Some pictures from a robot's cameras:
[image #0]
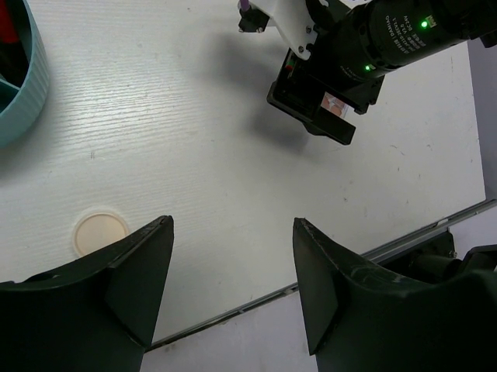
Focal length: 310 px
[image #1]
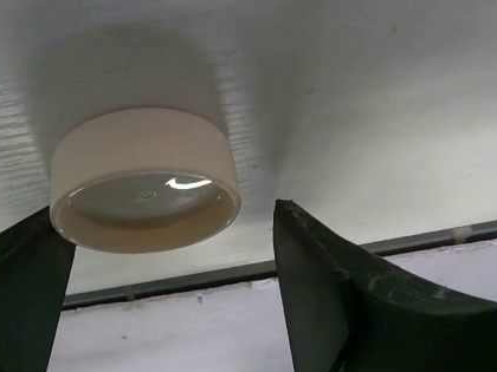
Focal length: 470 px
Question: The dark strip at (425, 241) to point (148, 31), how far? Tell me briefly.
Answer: About 7.1 in apart.

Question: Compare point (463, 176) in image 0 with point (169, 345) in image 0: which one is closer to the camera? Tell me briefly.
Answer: Point (169, 345) in image 0 is nearer the lens.

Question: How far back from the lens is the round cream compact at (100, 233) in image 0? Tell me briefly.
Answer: About 11.2 in.

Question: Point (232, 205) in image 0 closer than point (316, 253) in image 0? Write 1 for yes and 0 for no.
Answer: 0

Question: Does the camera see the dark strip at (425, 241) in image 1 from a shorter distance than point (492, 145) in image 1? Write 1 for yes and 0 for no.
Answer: 0

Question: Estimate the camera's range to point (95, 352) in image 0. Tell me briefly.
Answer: Approximately 3.0 in.

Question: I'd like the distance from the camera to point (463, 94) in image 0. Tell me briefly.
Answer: Looks like 21.3 in.

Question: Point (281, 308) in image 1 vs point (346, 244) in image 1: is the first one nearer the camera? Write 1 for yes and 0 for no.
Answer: 0

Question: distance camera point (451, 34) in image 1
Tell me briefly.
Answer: Close to 4.2 in.

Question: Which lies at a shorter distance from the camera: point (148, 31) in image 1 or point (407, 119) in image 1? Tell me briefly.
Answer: That would be point (148, 31) in image 1.

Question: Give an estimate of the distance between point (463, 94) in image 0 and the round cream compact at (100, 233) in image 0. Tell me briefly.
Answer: I'd say 24.7 in.

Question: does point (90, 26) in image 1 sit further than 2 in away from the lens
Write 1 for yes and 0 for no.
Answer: 1

